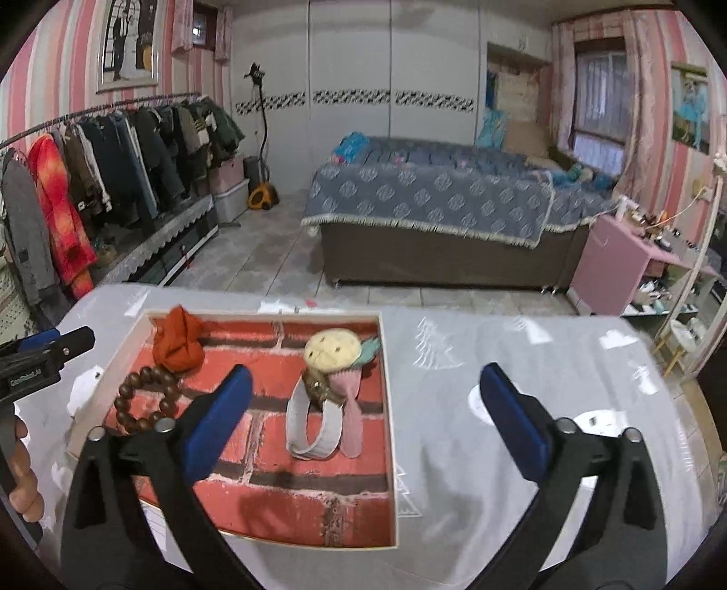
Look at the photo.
The grey tablecloth near (523, 363) nearer to the lens than the bed near (432, 200)? Write 1 for yes and 0 for no. -> 1
I want to know how far the bed near (432, 200) is from the cream plush clip near (332, 352). Answer in m. Reply in plain English. -> The bed near (432, 200) and the cream plush clip near (332, 352) sit about 1.216m from each other.
I need to know which is nearer the camera, the cream plush clip near (332, 352) or the shallow white-rimmed tray near (387, 409). Reply in plain English. -> Of the cream plush clip near (332, 352) and the shallow white-rimmed tray near (387, 409), the camera is closer to the shallow white-rimmed tray.
